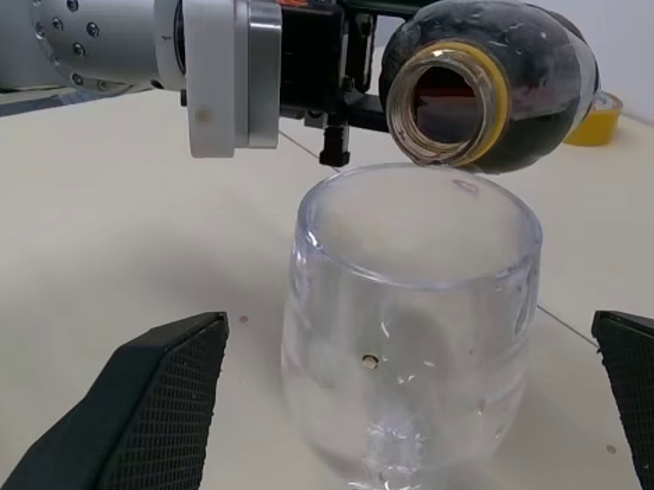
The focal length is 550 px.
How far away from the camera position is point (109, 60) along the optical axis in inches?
9.25

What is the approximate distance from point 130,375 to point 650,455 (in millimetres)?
78

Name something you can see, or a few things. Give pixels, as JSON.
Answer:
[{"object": "clear stemmed wine glass", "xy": [411, 347]}]

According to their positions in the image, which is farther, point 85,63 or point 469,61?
point 85,63

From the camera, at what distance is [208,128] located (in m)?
0.209

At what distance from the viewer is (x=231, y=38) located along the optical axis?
194 millimetres

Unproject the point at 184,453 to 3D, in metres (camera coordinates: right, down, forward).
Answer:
(-0.021, 0.030, 0.079)

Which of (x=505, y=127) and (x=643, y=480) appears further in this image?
(x=505, y=127)

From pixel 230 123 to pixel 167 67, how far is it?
4.2 centimetres

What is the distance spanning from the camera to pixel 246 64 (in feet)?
0.655

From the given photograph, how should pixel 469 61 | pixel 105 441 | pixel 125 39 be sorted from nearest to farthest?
pixel 105 441
pixel 469 61
pixel 125 39

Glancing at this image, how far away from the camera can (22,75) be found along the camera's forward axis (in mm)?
251

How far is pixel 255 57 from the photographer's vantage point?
19.9 centimetres

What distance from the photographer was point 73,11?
0.230 meters

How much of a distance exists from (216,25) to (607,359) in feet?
0.528

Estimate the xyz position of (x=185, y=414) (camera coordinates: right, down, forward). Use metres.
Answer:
(-0.021, 0.025, 0.081)

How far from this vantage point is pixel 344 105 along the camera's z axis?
22.9cm

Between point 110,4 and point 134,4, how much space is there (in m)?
0.010
